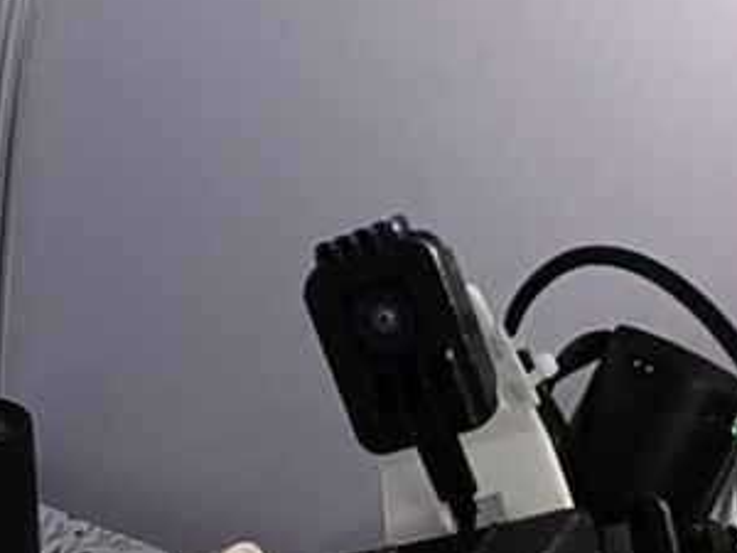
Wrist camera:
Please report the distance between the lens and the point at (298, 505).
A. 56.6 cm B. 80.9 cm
B
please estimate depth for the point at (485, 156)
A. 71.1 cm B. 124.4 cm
A
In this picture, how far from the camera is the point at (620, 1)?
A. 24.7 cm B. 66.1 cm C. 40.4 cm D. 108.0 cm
B
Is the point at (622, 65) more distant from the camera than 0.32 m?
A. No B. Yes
B
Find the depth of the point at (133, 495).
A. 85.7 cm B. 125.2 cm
A
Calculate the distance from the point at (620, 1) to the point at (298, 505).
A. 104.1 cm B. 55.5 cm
B
